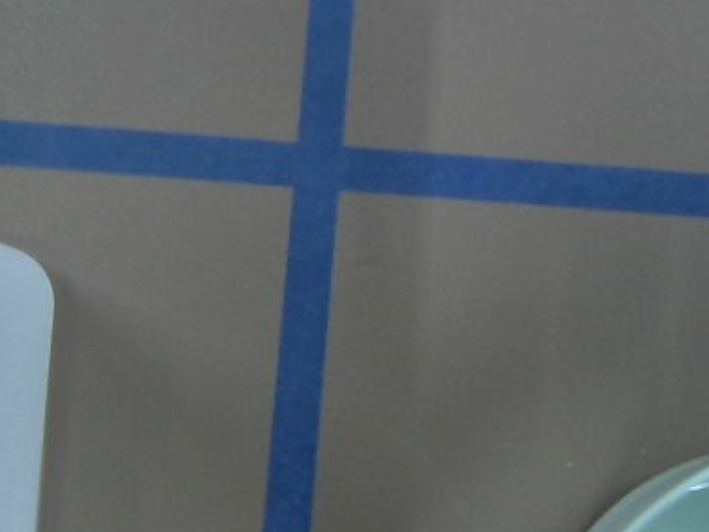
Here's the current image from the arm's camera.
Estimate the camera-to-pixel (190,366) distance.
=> 0.184 m
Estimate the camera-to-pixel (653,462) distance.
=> 0.179 m
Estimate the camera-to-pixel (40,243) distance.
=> 0.187 m
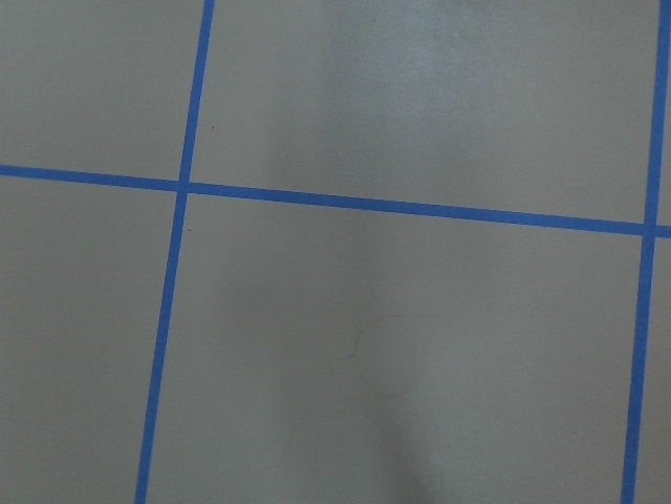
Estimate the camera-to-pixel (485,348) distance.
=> 0.404 m
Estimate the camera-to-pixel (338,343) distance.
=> 0.416 m
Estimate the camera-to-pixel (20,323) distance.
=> 0.448 m
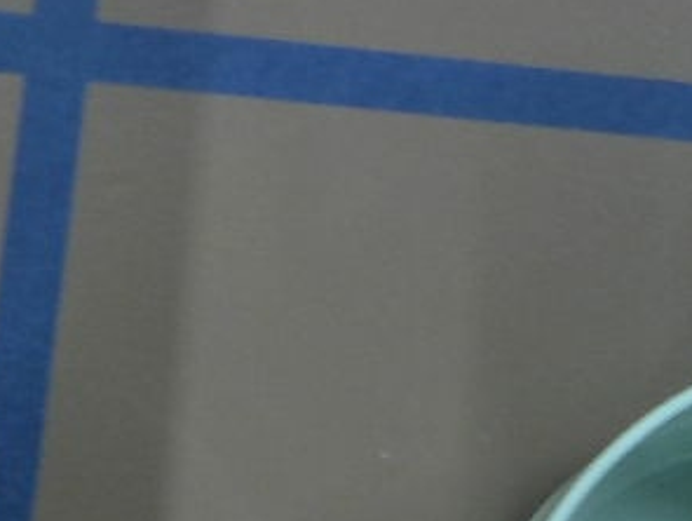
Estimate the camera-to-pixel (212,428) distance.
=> 0.176 m
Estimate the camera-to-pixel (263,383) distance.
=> 0.177 m
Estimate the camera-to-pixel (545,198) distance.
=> 0.180 m
